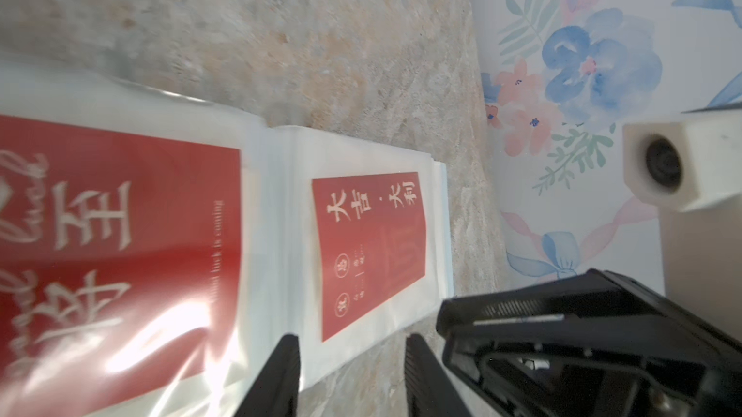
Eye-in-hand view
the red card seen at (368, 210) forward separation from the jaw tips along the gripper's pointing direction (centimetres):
14.0
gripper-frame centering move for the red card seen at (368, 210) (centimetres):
right: 1.1, down: 5.3
